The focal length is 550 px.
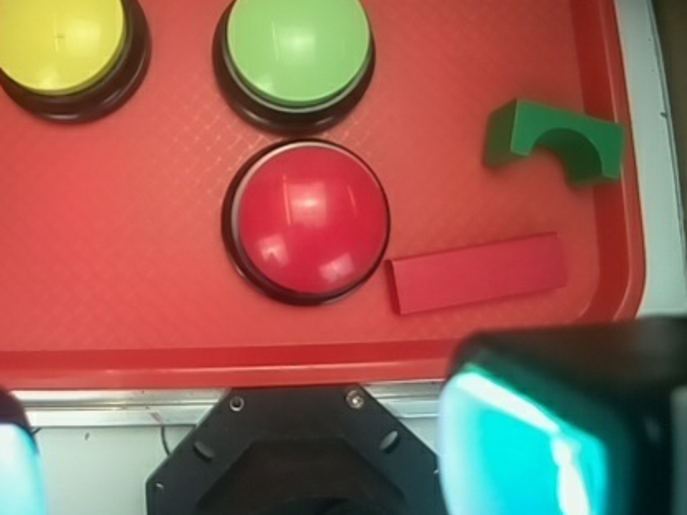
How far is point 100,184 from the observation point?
0.902ft

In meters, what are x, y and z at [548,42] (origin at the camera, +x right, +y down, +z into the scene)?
(0.118, -0.122, 0.320)

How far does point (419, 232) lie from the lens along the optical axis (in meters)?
0.30

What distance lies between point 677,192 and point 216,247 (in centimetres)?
27.1

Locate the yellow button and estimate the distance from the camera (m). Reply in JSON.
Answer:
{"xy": [53, 27], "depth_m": 0.241}

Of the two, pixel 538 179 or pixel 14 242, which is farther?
pixel 538 179

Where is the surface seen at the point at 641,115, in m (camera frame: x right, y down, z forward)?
(0.176, -0.083, 0.337)

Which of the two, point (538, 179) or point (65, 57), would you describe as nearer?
point (65, 57)

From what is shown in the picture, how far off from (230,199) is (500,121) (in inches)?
5.90

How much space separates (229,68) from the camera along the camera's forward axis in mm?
266

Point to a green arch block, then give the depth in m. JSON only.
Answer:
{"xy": [552, 136], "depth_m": 0.304}

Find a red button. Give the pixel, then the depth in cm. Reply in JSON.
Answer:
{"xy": [308, 217], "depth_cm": 26.7}

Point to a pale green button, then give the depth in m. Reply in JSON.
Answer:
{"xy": [295, 40], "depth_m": 0.263}

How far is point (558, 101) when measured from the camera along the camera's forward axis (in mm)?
320

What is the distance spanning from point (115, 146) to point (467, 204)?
0.636ft

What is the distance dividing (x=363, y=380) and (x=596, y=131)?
178 millimetres

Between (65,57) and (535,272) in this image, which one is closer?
(65,57)

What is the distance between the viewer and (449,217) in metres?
0.31

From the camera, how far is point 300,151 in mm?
272

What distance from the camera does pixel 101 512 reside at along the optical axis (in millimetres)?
277

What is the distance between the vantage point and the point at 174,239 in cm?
28.1

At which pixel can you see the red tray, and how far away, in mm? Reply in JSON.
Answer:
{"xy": [76, 300], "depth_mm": 272}

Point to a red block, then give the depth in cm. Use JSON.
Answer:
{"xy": [479, 274], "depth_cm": 30.0}
